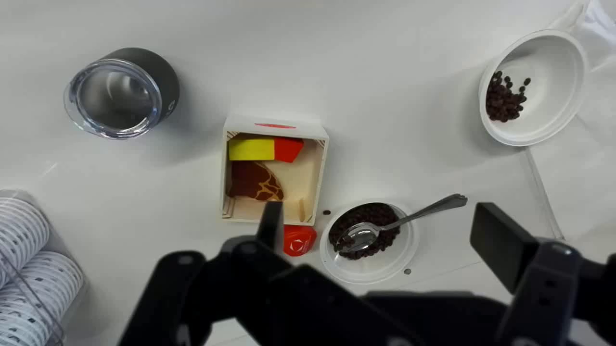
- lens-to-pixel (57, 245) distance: 55.1cm
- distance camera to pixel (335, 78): 49.4cm
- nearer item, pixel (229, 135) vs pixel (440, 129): pixel (229, 135)
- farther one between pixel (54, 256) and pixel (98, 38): pixel (54, 256)
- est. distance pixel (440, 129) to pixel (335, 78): 19.4cm
